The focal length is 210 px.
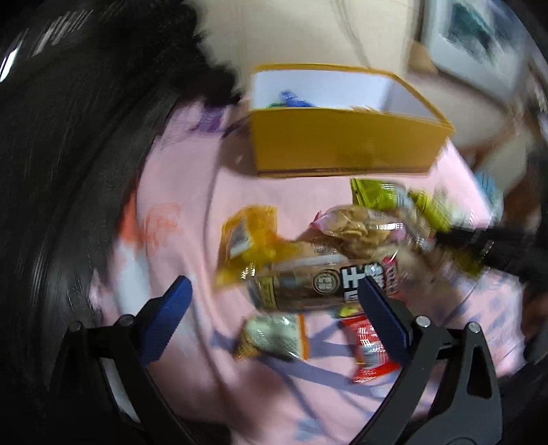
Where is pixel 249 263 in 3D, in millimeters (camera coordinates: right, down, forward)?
(-26, 49, 222)

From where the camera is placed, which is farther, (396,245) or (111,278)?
(111,278)

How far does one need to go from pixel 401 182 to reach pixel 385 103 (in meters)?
0.253

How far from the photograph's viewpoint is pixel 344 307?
0.684 ft

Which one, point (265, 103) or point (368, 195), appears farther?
point (265, 103)

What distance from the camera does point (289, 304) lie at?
19.8cm

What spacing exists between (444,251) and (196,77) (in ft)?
1.917

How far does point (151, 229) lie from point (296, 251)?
7.91 inches

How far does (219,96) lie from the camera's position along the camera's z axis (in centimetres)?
45.1

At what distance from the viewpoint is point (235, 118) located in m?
0.436

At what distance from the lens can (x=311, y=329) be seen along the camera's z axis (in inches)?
8.18

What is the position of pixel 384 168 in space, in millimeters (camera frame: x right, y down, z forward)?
(184, -83, 309)

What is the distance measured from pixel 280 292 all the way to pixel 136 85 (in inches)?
18.30

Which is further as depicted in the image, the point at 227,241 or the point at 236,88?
the point at 236,88

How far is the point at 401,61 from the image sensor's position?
40.5 centimetres

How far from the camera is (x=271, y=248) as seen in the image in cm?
23.0

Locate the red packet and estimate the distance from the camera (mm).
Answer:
(368,346), 170 mm

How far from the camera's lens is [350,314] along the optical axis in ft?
0.677
